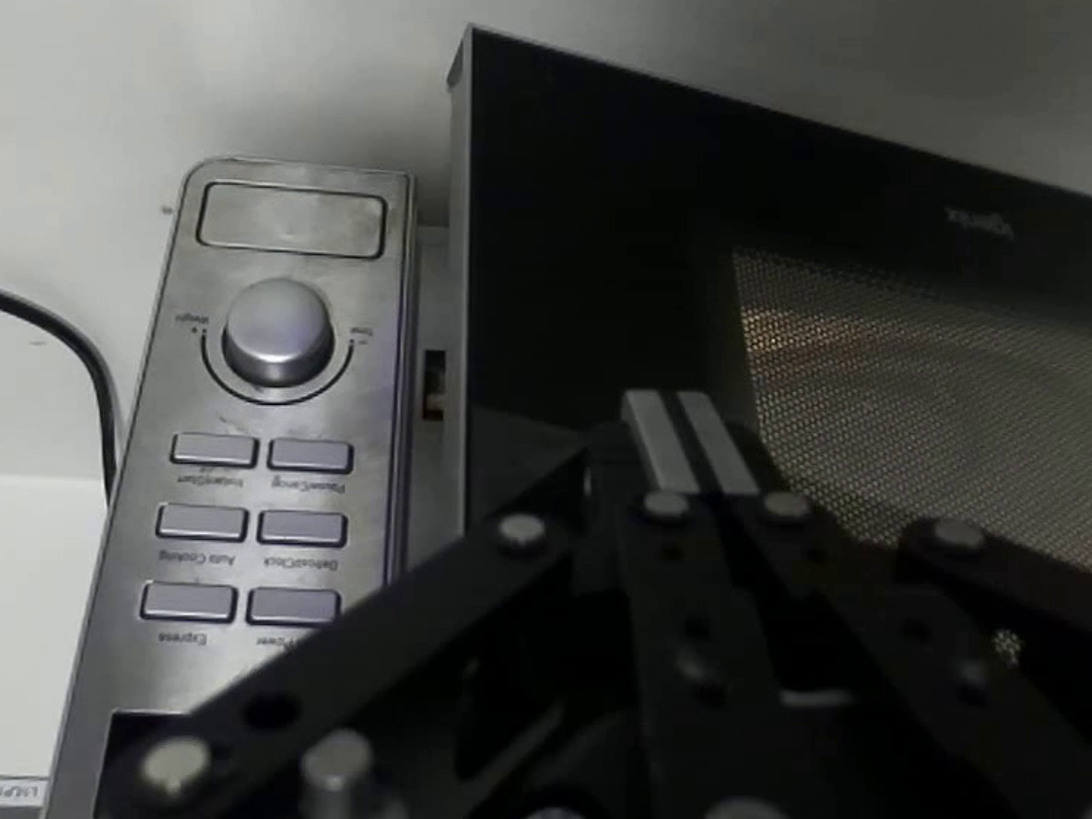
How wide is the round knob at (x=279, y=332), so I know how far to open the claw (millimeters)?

About 32mm.

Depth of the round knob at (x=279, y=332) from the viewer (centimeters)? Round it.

Depth: 29cm.

